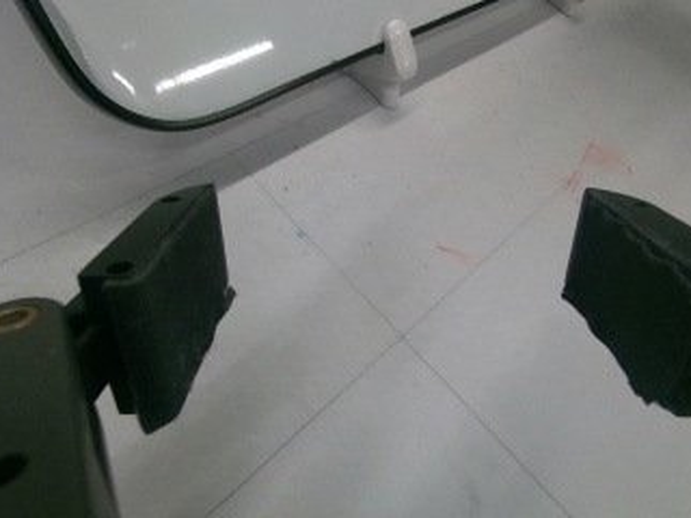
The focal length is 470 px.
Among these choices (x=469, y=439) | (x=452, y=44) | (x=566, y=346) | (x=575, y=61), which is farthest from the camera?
(x=575, y=61)

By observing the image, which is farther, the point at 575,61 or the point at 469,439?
the point at 575,61

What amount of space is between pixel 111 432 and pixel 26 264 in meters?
0.057

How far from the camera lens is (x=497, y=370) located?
0.155 m

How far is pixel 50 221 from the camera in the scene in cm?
14.8

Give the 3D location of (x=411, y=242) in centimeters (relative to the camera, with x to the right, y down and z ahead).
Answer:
(2.5, -0.6, 17.4)

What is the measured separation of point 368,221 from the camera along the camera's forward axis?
0.574 feet

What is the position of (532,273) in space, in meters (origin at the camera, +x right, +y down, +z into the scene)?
(0.073, 0.006, 0.180)

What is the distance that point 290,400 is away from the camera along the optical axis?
5.35 inches

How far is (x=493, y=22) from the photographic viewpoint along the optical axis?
26.5cm

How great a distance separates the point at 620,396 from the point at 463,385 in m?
0.061

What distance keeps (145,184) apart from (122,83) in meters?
0.040

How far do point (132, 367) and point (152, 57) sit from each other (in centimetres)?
9.6

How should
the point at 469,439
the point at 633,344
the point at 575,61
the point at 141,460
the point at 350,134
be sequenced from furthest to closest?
the point at 575,61, the point at 350,134, the point at 469,439, the point at 141,460, the point at 633,344

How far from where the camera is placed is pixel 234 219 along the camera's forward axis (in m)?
0.163

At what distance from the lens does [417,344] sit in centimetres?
15.4

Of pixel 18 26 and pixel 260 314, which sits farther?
pixel 18 26

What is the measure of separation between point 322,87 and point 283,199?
6.6 cm

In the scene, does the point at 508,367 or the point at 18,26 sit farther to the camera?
the point at 18,26

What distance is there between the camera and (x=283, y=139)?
0.186 metres

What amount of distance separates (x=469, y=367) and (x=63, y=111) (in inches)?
6.61

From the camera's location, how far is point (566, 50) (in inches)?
10.57

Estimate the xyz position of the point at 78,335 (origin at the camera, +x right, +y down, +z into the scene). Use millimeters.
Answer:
(-41, 12, 74)
